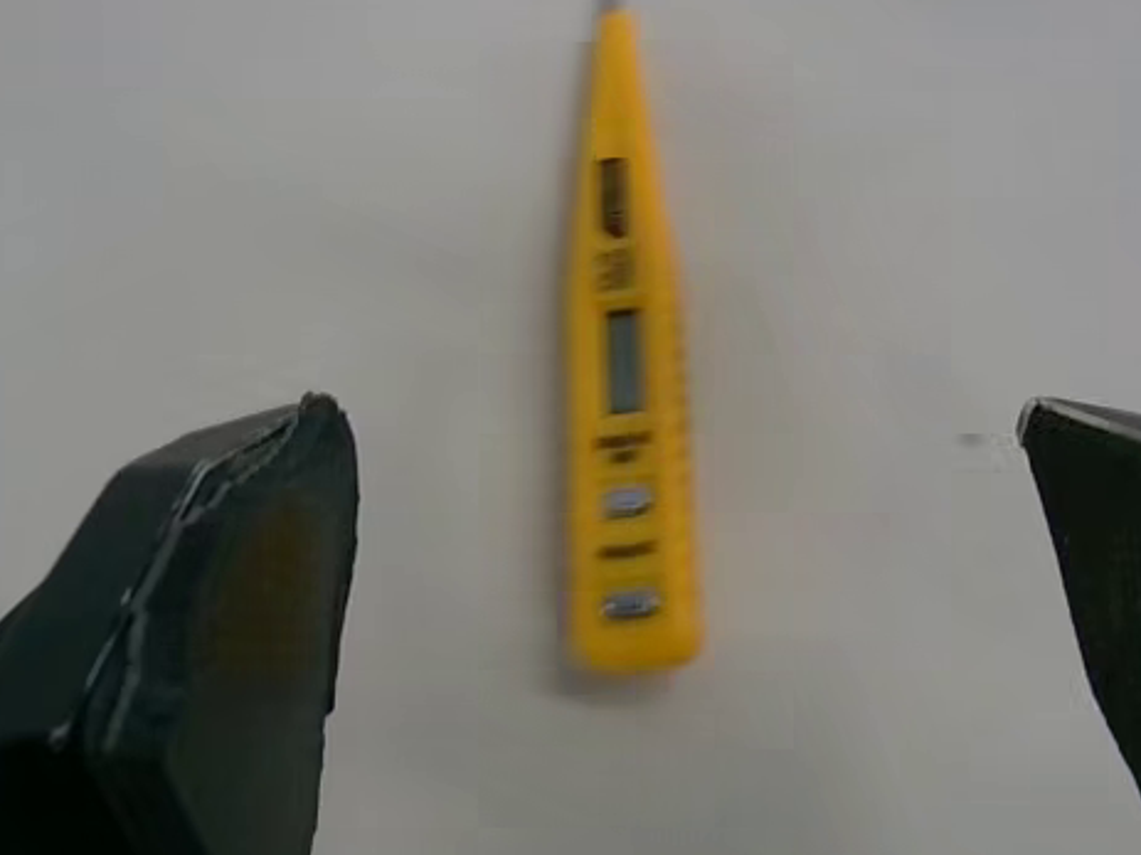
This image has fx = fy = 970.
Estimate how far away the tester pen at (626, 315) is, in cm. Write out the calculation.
Real size ≈ 1.7 cm
Edges: (564, 317), (680, 315)
Size in the image = sqrt((680 - 564)^2 + (317 - 315)^2) = 116 px
Depth = focal length * real size / size in the image = 970 * 1.7 / 116 = 14.2 cm
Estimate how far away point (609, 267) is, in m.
0.15
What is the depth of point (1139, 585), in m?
0.08
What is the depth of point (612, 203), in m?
0.15
